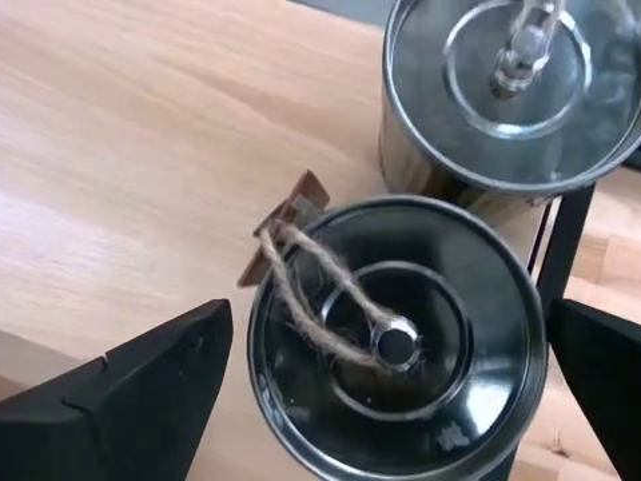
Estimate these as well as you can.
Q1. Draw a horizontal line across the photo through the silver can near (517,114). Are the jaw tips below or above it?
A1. below

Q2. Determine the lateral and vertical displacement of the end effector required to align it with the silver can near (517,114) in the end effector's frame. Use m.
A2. right 0.033 m, up 0.047 m

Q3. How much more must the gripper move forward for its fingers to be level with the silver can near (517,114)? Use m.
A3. 0.028 m

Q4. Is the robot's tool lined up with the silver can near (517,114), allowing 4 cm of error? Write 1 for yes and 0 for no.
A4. 0

